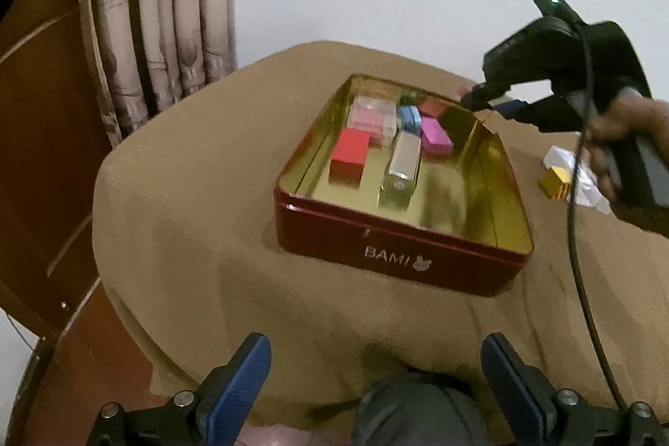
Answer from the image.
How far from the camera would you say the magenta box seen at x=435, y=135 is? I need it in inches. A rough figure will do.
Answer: 12 inches.
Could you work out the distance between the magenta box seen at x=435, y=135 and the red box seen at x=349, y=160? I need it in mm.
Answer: 118 millimeters.
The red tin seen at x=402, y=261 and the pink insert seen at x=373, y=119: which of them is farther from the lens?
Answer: The pink insert.
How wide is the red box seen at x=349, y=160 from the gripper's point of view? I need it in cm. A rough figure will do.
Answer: 3 centimeters.
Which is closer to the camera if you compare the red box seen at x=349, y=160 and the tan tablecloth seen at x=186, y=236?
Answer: The tan tablecloth.
